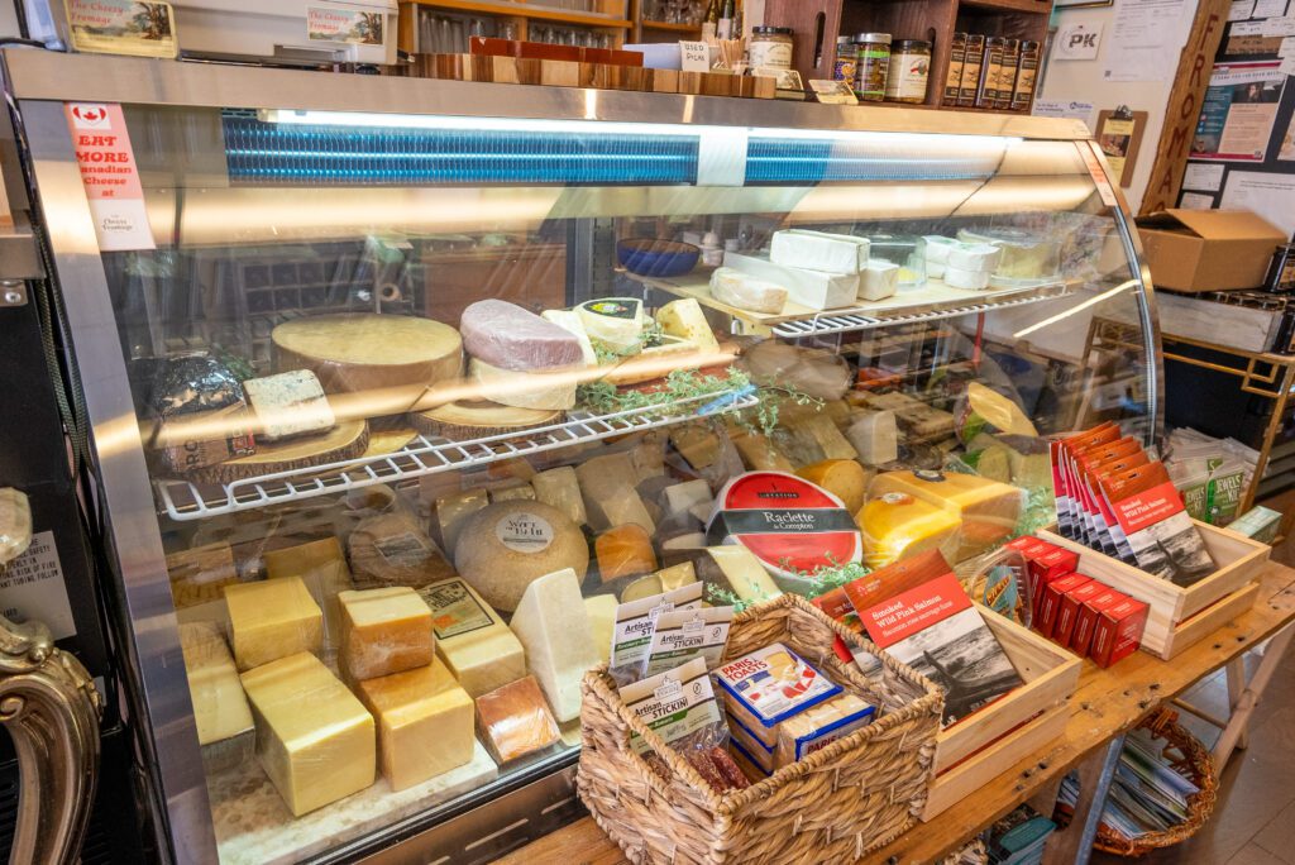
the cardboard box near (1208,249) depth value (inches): 100
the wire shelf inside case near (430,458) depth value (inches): 43
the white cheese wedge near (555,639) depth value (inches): 46
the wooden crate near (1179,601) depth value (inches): 55
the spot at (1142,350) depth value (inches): 67
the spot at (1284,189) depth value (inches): 107
